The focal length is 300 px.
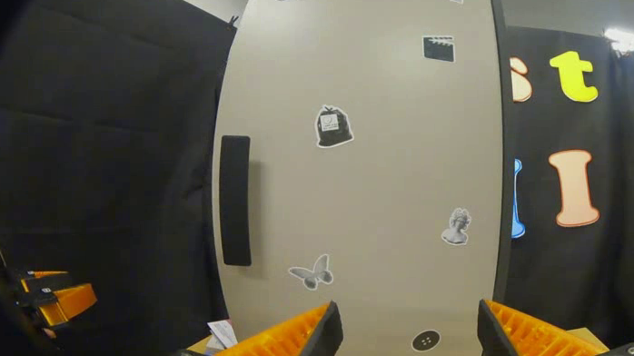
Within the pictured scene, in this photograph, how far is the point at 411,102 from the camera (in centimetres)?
29.3

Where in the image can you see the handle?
(235, 201)

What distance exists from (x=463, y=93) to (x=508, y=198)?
0.153m

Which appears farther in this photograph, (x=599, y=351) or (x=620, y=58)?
(x=620, y=58)

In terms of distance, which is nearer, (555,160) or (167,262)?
(555,160)

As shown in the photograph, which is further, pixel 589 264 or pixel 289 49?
pixel 589 264

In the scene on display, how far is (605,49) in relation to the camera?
0.602m

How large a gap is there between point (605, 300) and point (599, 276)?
0.116m

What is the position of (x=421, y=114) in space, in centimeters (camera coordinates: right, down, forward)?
(11.1, -7.8, 29.3)

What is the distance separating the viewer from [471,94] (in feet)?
0.953

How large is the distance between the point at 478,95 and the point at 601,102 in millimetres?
859

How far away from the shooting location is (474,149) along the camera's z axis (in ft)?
0.954

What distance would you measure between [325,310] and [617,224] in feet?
3.311

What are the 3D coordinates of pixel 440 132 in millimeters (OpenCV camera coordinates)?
(133, -58, 292)

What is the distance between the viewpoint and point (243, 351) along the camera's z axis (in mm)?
96

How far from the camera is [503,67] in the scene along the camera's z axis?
11.26 inches

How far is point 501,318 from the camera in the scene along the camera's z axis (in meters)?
0.100

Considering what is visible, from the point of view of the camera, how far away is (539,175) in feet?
2.306
